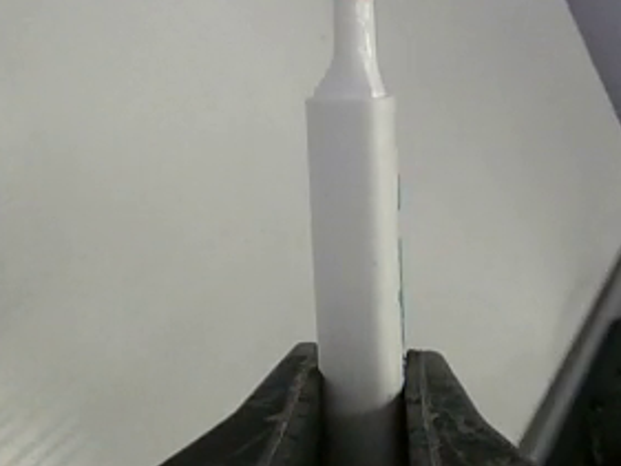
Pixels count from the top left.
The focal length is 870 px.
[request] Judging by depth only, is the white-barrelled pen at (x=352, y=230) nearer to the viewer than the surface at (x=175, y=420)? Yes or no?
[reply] Yes.
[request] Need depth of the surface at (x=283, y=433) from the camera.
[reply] 10.2 cm.
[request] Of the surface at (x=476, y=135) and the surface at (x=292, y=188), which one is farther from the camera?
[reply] The surface at (x=476, y=135).
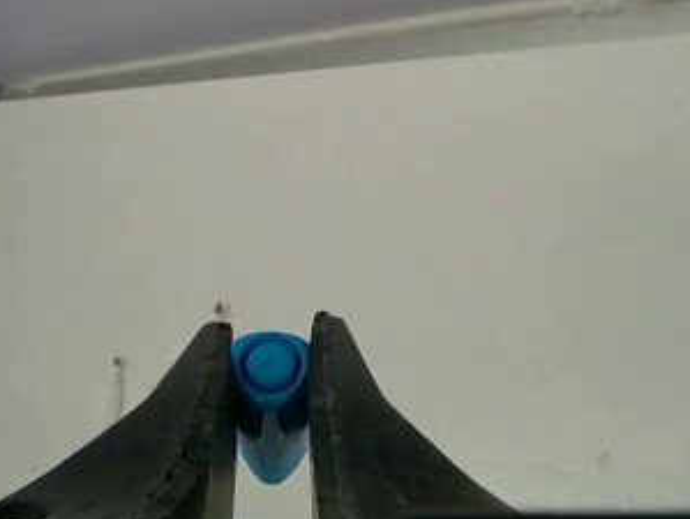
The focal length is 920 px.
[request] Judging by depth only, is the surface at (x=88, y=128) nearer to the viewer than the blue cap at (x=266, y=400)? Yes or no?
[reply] No.
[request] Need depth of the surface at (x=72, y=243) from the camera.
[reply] 66.6 cm.
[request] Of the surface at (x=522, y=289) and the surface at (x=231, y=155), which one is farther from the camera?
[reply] The surface at (x=231, y=155).
